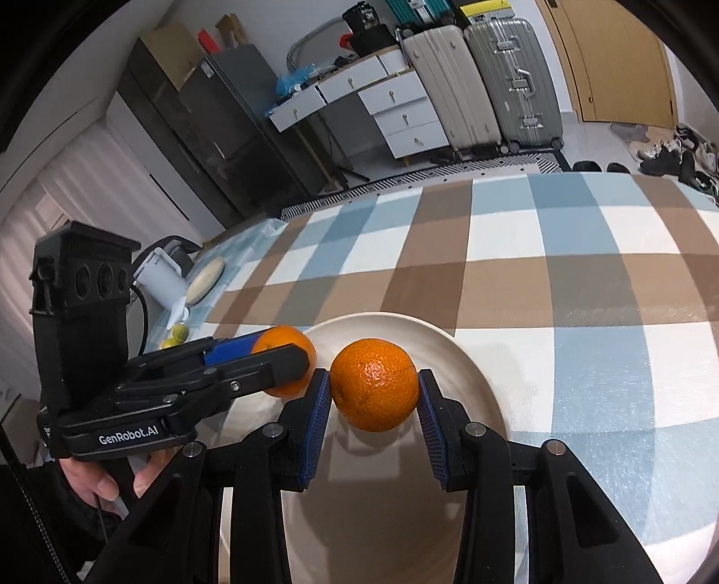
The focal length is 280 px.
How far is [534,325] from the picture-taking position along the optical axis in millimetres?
150

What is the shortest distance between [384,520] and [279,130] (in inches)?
76.03

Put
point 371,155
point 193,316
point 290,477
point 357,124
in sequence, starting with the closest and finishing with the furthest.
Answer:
point 290,477, point 193,316, point 357,124, point 371,155

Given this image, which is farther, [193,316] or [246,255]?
[246,255]

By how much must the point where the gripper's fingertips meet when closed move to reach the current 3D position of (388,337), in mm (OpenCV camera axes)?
(10, -19, 48)

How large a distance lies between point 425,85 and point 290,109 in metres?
0.81

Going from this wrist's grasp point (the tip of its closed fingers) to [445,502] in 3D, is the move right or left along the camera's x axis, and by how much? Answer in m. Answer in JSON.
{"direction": "right", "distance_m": 0.035}

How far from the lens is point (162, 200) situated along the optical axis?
91.55 inches

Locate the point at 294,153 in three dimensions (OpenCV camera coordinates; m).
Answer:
(-0.558, -1.124, 1.680)

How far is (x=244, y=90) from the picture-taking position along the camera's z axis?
4.102ft

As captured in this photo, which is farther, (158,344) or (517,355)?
(158,344)

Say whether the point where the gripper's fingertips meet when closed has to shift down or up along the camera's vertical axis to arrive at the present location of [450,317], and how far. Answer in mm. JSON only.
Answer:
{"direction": "up", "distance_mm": 32}

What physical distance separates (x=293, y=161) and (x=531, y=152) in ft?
5.01

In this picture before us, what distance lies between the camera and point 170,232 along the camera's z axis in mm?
2508

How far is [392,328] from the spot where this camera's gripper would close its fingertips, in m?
0.05

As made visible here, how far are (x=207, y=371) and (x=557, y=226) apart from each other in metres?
0.26

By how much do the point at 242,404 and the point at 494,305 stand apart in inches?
7.90

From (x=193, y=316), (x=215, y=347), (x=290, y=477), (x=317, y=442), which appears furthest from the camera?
(x=193, y=316)

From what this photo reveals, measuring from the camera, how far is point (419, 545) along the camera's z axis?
0.10 metres

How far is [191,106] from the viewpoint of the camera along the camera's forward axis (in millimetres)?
1300

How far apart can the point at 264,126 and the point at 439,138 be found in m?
1.14

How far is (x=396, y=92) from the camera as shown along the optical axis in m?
1.10

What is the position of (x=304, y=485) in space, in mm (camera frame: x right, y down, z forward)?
(-19, 48, 63)

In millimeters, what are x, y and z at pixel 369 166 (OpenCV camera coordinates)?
(-19, -1030, 1784)

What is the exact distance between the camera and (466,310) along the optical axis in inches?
7.18

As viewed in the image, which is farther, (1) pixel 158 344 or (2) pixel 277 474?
(1) pixel 158 344

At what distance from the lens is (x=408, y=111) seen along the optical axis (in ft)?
3.88
